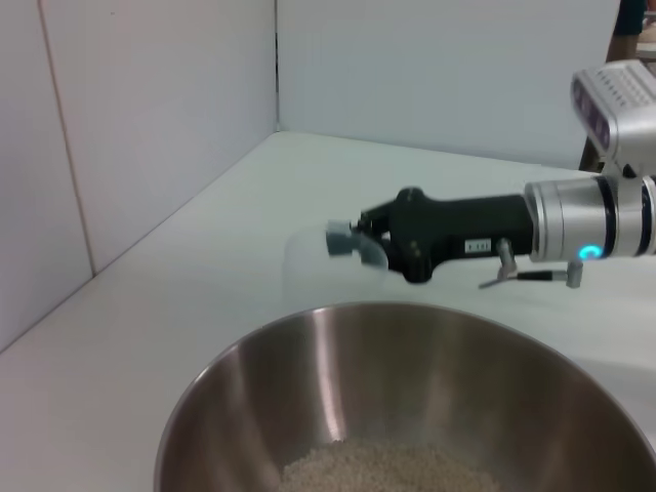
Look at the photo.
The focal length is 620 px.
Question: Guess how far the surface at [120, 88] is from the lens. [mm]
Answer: roughly 533mm

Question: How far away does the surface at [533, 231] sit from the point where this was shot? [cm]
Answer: roughly 41.7cm

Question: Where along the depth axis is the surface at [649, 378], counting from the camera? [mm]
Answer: roughly 445mm

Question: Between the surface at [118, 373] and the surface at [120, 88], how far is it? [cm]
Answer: roughly 24.2cm

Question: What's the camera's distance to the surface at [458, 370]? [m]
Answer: roughly 0.381m

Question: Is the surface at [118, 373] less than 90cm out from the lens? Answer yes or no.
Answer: yes

